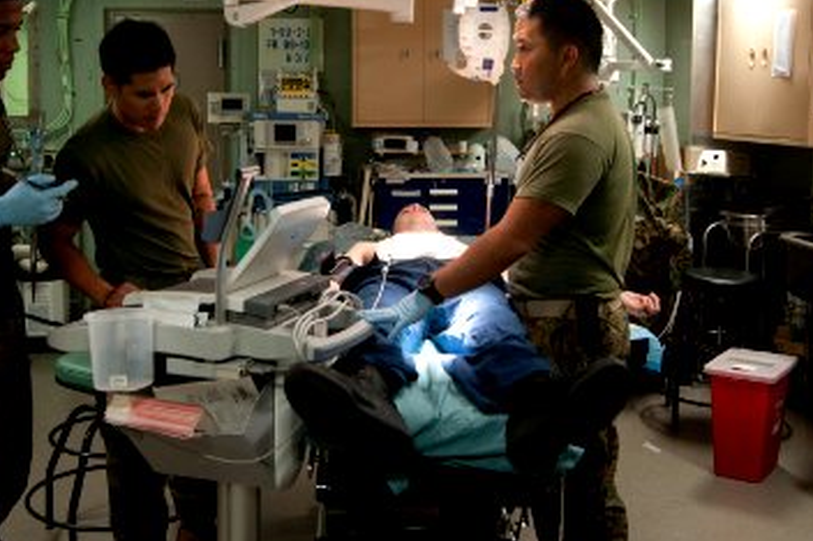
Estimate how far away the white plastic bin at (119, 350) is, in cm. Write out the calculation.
Opposite edges: (119, 307), (119, 392)
Real size: about 17.2 cm
Apparent size = 392 - 307 = 85 px
Focal length: about 1080 px
Depth = focal length * real size / apparent size = 1080 * 17.2 / 85 = 218.5 cm
